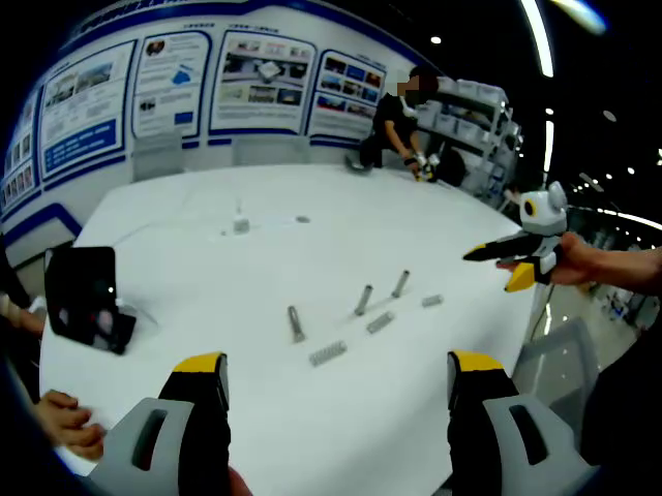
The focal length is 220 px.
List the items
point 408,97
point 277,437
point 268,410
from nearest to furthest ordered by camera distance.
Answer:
point 277,437 → point 268,410 → point 408,97

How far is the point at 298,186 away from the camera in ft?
2.587

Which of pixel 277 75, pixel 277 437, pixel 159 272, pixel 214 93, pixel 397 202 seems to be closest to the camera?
pixel 277 437

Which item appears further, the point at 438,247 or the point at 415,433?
the point at 438,247

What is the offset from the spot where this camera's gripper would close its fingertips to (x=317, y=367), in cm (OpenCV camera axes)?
(-2.6, 8.9, 14.0)

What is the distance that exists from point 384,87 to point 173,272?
2995mm

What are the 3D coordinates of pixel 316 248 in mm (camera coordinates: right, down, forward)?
(-40, -10, 474)

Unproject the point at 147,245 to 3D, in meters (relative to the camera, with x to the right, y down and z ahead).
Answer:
(-0.418, -0.017, 0.359)

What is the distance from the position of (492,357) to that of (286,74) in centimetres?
240.2

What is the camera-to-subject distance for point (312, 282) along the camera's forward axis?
0.387 metres

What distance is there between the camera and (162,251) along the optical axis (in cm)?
35.6

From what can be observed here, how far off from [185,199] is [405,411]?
745mm

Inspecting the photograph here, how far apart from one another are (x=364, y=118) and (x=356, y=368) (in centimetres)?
279.8

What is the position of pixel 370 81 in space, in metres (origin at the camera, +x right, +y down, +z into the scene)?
(0.439, -2.083, 2.034)

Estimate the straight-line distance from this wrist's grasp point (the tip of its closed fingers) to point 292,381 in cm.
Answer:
16.2

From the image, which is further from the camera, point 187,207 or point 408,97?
point 408,97

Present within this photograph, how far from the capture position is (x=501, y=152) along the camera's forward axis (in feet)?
7.648

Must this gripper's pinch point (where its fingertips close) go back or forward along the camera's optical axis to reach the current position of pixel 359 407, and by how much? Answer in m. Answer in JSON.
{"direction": "forward", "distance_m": 0.101}

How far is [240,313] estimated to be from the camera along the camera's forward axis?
298 mm

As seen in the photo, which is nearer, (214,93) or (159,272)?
(159,272)

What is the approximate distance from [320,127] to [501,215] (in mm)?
1986

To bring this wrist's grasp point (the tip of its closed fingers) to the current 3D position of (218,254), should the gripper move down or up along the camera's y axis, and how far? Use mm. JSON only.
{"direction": "up", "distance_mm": 55}

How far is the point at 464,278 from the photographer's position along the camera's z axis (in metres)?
0.492

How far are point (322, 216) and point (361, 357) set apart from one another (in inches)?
16.48

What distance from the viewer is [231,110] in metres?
1.514

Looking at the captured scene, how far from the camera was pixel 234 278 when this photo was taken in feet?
1.156

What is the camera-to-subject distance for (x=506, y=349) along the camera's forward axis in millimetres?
308
